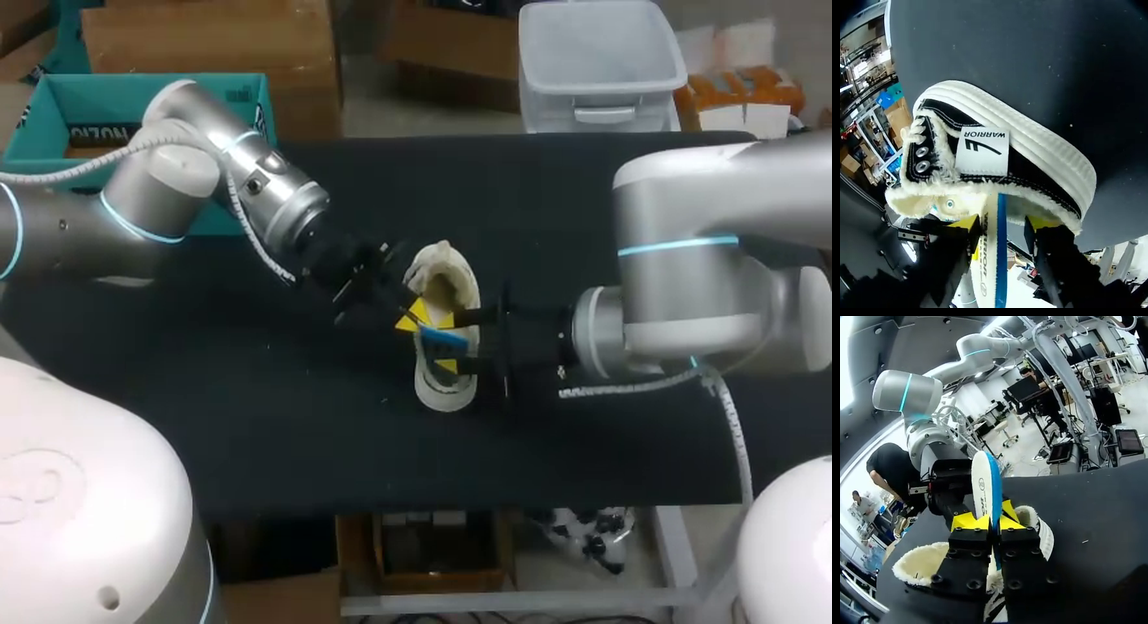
Estimate how far from the lens the spot at x=1048, y=74 is. Roughly is fine.
3 inches
Need to know if the shoe at x=1043, y=161 is further from the camera than the spot at x=927, y=123. Yes or no?
no
Can you tell how far the spot at x=1041, y=73 is from the camera? Roughly is fine.
3 inches
What depth would a depth sensor at the camera report for the spot at x=1061, y=90? Roughly is fine.
3 inches
